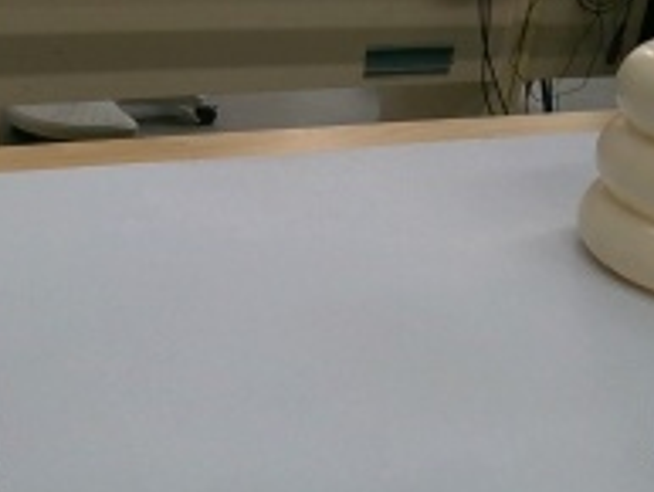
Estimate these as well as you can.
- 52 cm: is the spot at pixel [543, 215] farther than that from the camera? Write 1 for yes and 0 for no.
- 0
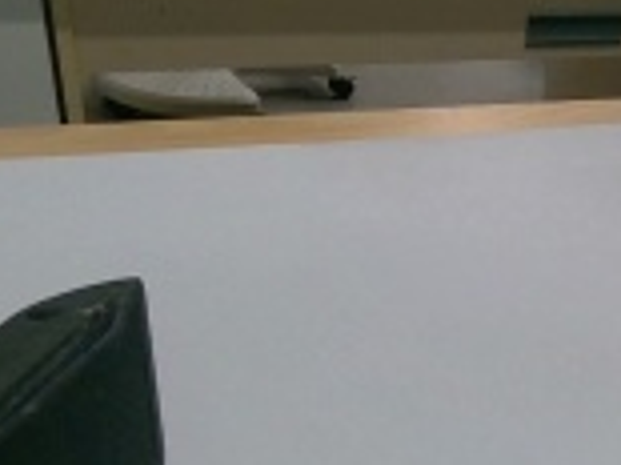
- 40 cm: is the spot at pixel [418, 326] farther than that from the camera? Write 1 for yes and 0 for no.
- 0
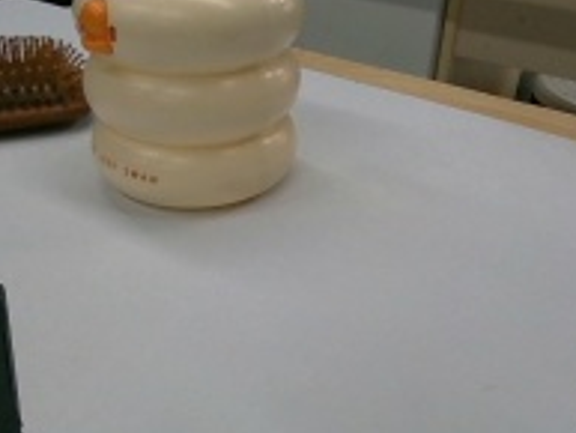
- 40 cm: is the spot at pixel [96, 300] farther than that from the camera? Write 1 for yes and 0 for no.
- 0
